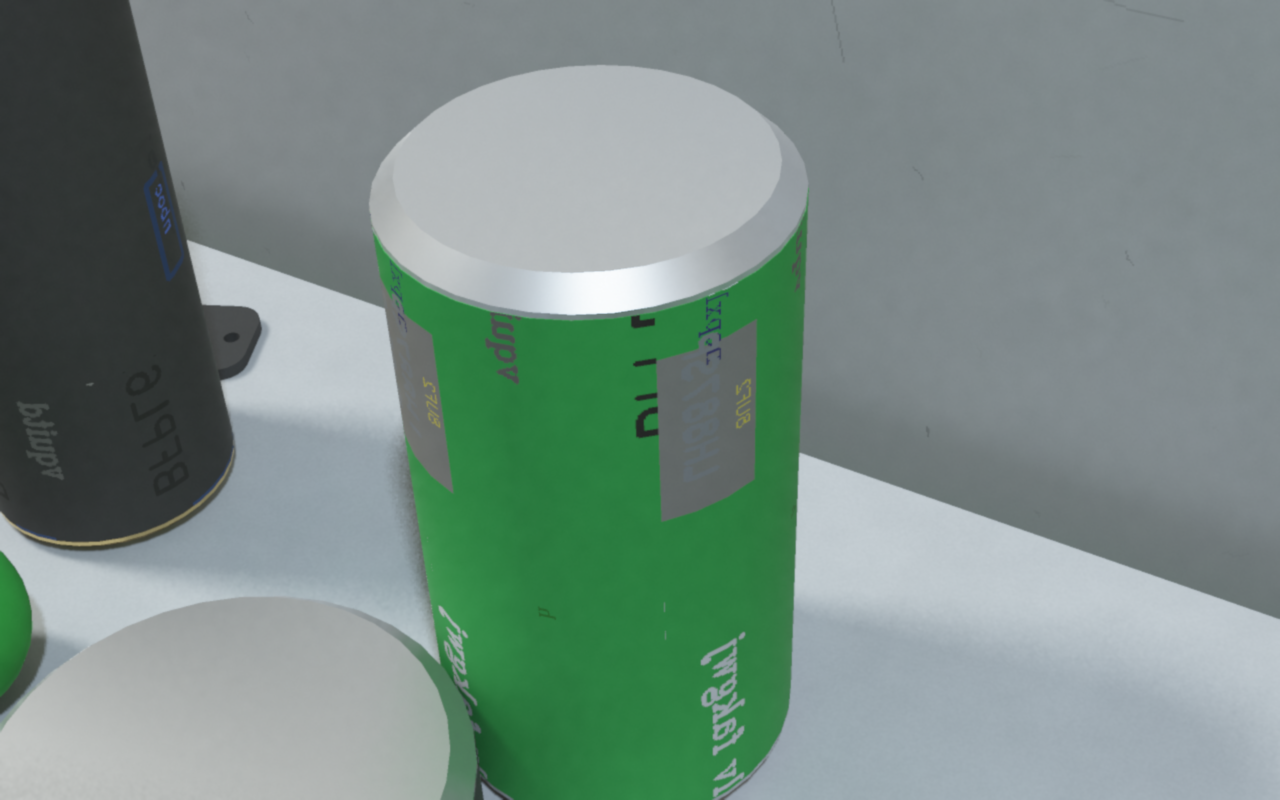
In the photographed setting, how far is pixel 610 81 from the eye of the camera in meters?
0.28

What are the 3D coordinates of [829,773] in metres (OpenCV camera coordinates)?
(0.035, 0.069, 0.321)

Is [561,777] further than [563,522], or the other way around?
[561,777]

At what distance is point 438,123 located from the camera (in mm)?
268

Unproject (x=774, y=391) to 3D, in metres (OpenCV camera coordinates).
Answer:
(0.020, -0.001, 0.263)

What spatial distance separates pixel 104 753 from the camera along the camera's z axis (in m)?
0.29

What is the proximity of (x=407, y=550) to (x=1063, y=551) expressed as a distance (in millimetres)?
139

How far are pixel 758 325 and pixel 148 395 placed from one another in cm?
15.5

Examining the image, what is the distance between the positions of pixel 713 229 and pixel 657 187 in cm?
1.4

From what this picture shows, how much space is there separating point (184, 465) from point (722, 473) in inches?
5.99

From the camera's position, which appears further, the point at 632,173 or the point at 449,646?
the point at 449,646

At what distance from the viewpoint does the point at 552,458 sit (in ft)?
0.83

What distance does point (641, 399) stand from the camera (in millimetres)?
247

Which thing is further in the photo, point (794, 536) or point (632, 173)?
point (794, 536)

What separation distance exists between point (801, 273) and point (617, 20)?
0.13 m

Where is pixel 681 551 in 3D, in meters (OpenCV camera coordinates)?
(0.006, 0.023, 0.268)

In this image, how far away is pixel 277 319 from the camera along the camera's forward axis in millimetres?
435

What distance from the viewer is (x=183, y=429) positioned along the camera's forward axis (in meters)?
0.36

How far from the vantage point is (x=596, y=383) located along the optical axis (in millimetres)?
244

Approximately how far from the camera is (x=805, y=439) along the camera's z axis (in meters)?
0.41

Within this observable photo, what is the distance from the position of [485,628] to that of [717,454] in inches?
2.12
